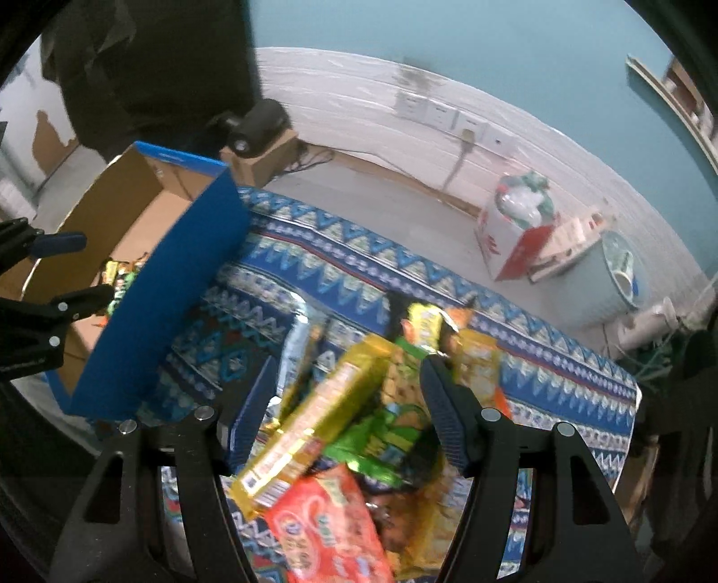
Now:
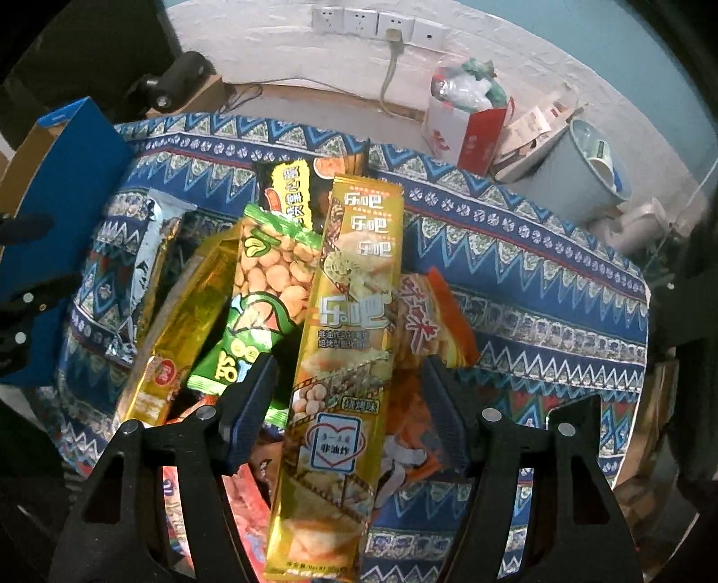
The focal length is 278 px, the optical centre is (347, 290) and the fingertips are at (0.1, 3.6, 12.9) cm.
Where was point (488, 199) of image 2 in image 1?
[538, 337]
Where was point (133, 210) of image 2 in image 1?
[267, 296]
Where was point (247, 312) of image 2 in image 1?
[401, 416]
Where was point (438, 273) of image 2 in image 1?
[500, 388]
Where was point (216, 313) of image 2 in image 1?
[358, 407]
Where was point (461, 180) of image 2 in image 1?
[524, 322]
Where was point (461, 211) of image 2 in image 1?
[520, 345]
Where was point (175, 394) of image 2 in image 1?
[313, 460]
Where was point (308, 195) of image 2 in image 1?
[438, 335]
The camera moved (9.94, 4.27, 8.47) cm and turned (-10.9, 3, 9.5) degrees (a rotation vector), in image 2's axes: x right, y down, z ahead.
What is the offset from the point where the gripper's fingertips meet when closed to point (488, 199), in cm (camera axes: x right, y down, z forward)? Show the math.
Same point in image 1: (538, 337)
Lens distortion: too large to triangulate
Estimated depth ≈ 20.4 cm
Right of the camera ≈ 11.9 cm
Down from the camera ≈ -7.6 cm
From the fingertips = (right, down, depth) - fingertips = (11.9, -7.6, 20.4) - (0.1, 3.6, 12.9) = (11.8, -11.2, 7.5) cm
If I closed now, would that point be between the fingertips? no
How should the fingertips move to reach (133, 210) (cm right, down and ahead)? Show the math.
Same point in image 1: (267, 296)
Lens distortion: too large to triangulate
Estimated depth ≈ 19.7 cm
Right of the camera ≈ -20.3 cm
Down from the camera ≈ -7.6 cm
From the fingertips = (right, down, depth) - fingertips = (-20.3, -7.6, 19.7) - (0.1, 3.6, 12.9) = (-20.4, -11.2, 6.8) cm
If I closed now, would that point be between the fingertips? no
